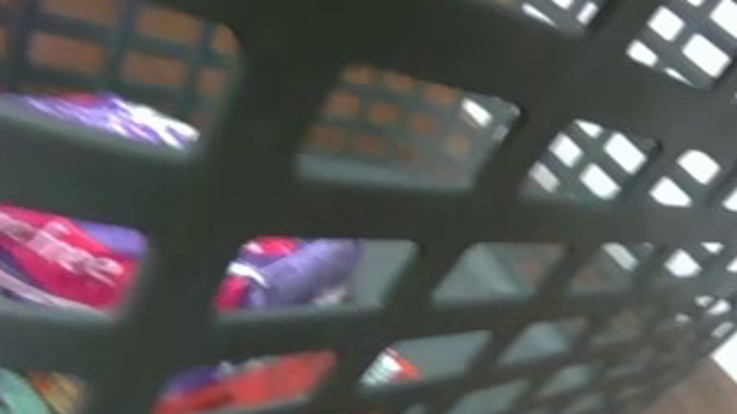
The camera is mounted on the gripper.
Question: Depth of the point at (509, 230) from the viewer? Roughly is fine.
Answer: Around 11 centimetres.

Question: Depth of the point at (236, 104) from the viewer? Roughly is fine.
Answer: Around 7 centimetres.

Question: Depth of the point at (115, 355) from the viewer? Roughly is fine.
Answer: Around 9 centimetres.

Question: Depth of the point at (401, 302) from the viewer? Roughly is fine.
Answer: Around 11 centimetres.

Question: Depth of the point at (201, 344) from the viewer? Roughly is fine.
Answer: Around 9 centimetres.

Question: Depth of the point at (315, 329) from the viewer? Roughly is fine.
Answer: Around 10 centimetres.

